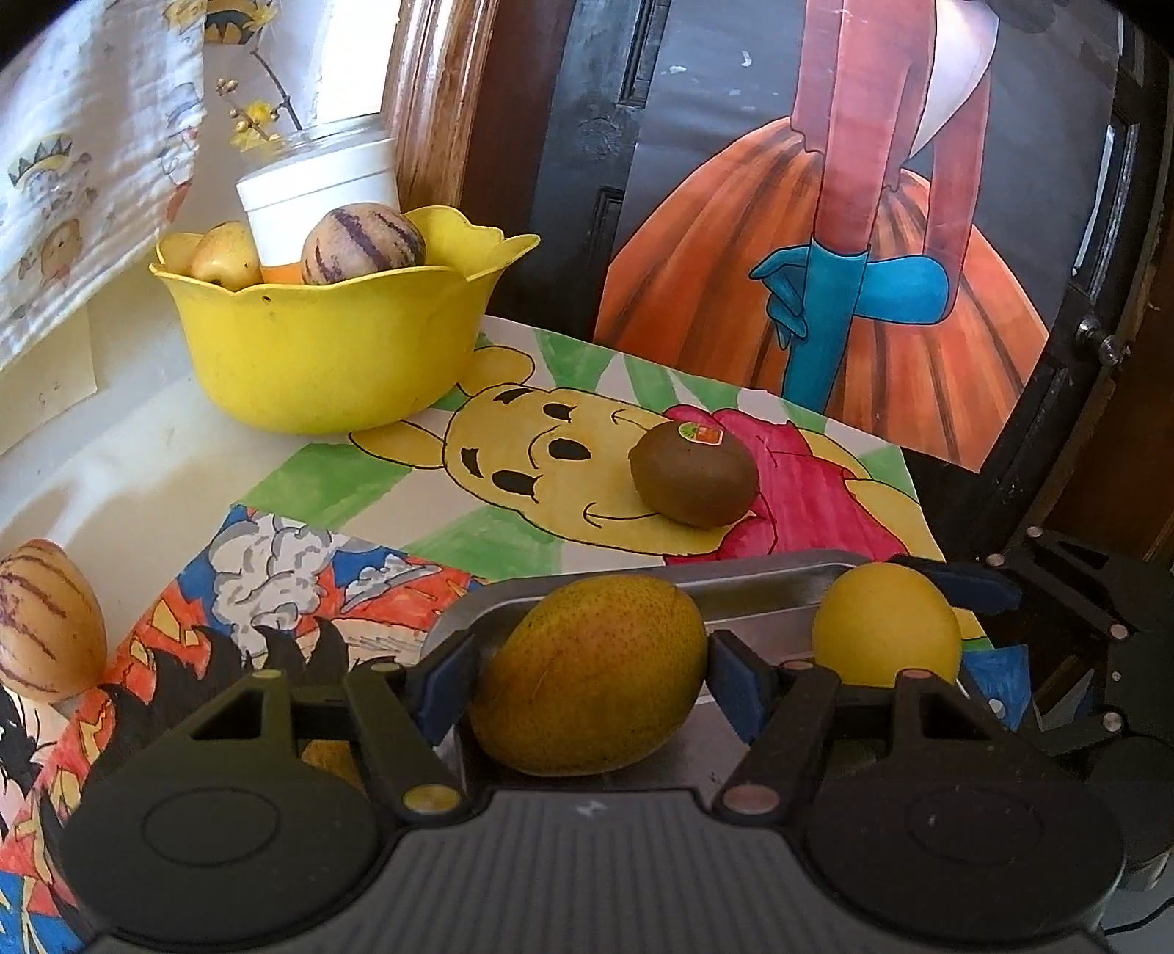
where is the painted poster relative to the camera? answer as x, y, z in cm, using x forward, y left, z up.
[52.8, -28.8, 28.9]

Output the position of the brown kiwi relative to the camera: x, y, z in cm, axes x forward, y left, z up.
[24.6, -4.7, 1.6]

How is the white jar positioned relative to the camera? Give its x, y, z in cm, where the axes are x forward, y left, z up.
[18.9, 11.9, 14.0]

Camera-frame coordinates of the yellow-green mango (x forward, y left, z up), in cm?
[12.3, 0.1, -3.8]

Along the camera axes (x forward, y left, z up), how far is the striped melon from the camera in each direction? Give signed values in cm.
[17.9, 8.8, 10.3]

